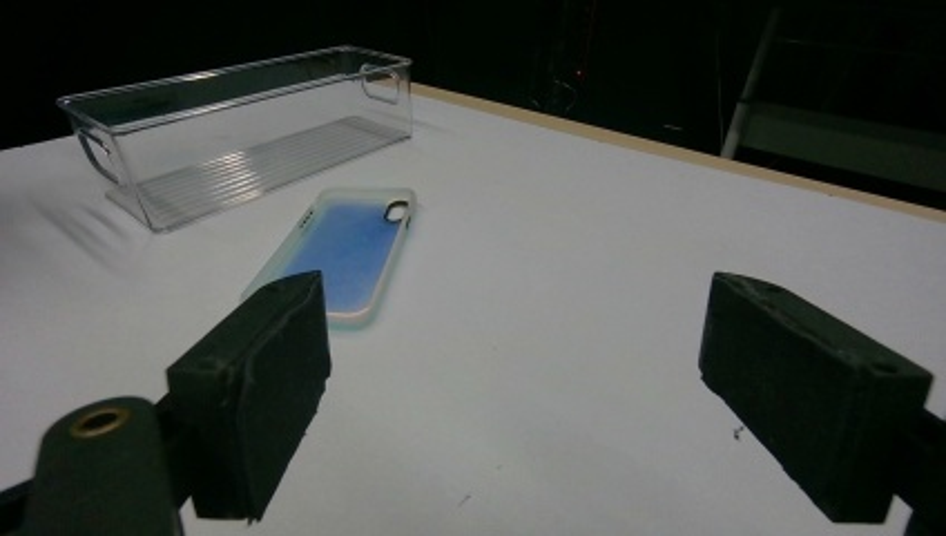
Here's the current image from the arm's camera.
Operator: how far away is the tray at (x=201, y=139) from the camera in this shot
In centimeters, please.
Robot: approximately 33.1 centimeters
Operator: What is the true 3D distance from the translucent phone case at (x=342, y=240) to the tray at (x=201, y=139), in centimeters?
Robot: approximately 12.1 centimeters
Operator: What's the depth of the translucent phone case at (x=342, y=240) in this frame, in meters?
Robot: approximately 0.326 meters
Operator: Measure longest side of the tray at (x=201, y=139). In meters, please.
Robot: approximately 0.256 meters
